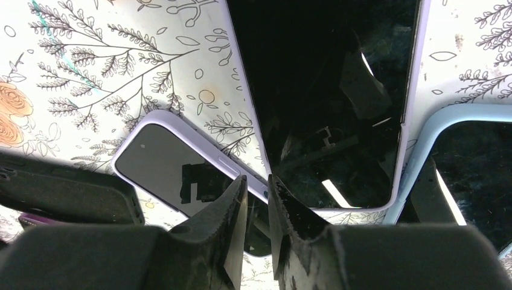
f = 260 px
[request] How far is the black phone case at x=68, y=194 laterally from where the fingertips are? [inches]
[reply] left by 6.7 inches
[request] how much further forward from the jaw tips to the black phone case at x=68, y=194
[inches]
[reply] ~1.4 inches
